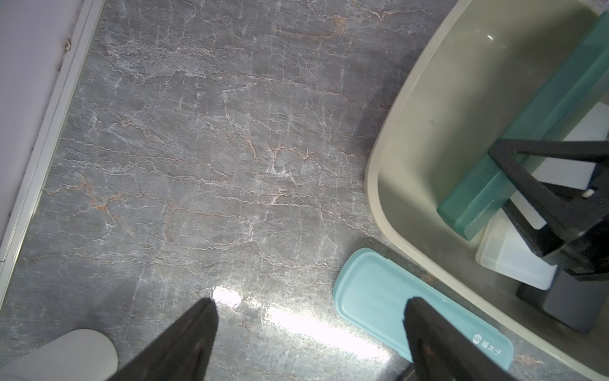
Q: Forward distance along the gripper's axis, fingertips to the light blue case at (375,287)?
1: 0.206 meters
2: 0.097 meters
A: 2
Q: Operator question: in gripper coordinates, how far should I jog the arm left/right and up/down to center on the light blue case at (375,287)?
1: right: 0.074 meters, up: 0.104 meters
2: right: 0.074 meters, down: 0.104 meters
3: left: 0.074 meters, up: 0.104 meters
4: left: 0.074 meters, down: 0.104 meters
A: 2
